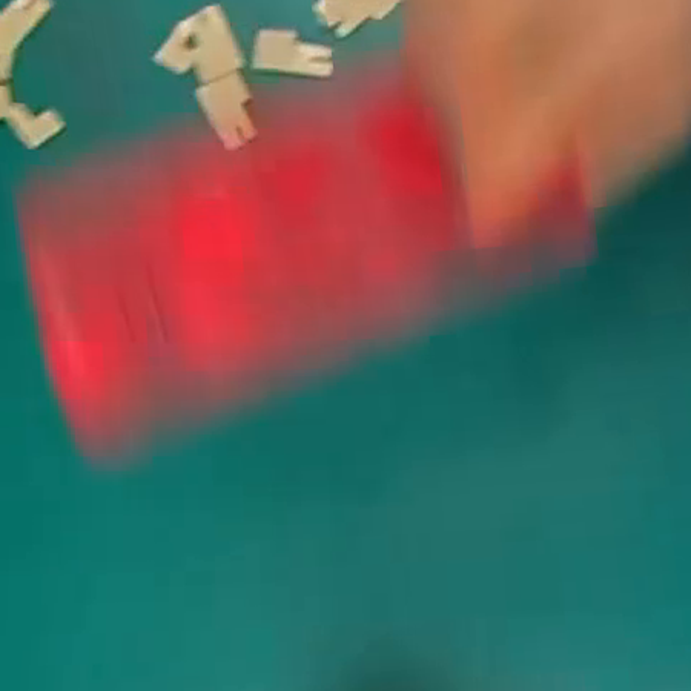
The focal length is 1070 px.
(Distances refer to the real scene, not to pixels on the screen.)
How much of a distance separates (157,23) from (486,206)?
0.690 ft

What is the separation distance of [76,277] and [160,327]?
0.074 ft

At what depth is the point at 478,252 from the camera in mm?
235

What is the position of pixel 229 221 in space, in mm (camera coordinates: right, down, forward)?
(-26, -28, 247)

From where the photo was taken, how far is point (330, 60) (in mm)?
381

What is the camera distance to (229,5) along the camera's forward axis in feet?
1.29

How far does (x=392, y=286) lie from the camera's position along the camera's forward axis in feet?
0.78

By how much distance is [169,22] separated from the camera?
396 millimetres

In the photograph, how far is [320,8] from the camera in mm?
385

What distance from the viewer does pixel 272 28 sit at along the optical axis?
0.39 metres

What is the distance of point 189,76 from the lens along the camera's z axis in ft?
1.27

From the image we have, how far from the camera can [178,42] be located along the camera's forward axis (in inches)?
15.27

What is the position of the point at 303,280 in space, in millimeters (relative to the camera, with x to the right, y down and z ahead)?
(-9, -15, 241)

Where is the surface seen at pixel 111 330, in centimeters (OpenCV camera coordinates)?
(-5.1, -0.3, 24.2)
